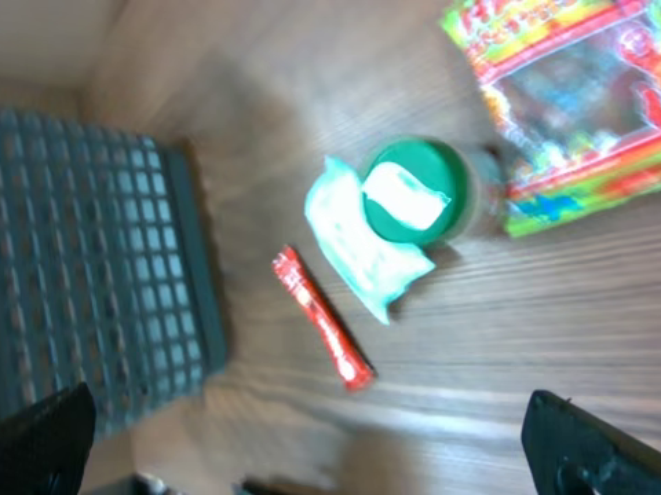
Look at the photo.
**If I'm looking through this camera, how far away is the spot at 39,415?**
7.4 cm, roughly.

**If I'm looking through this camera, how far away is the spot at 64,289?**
43.7 cm, roughly.

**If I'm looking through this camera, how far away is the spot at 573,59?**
24.7 cm, roughly.

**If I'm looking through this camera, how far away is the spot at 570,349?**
28.7 cm, roughly.

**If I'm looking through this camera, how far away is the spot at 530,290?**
30.2 cm, roughly.

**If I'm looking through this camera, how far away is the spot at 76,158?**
49.2 cm, roughly.

